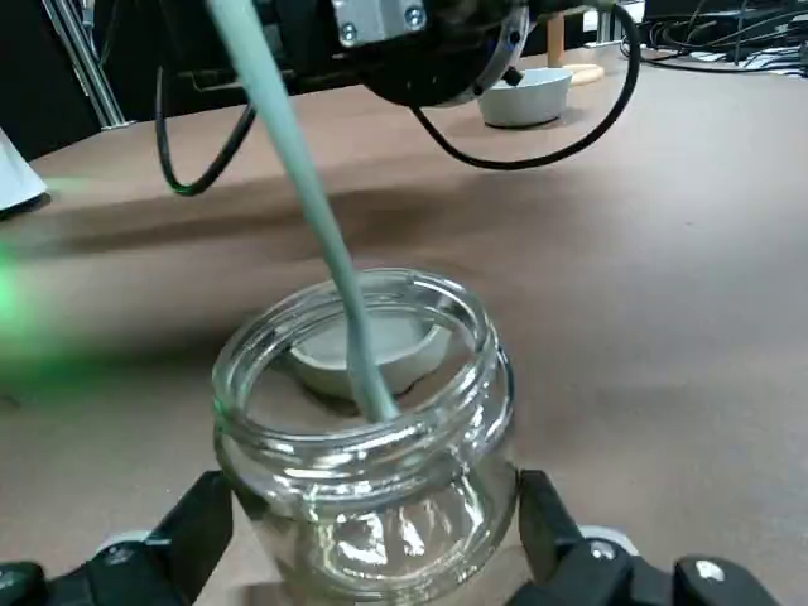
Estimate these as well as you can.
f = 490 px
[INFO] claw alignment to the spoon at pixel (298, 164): left by 0.7 inches, up by 3.7 inches
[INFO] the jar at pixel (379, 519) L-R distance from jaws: right by 0.1 inches
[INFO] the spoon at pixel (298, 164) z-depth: 4.9 inches
